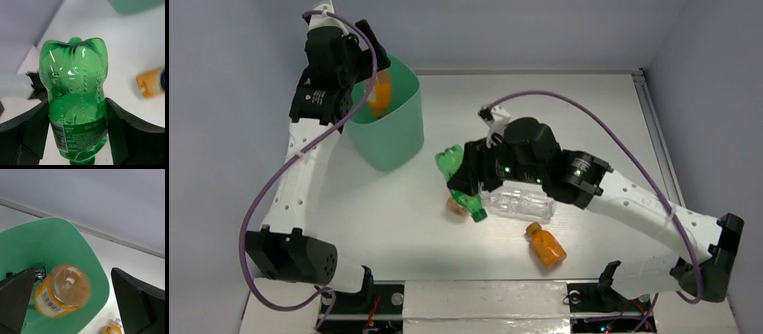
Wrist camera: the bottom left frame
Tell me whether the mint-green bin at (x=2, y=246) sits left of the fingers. yes
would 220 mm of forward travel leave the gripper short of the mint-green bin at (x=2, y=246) no
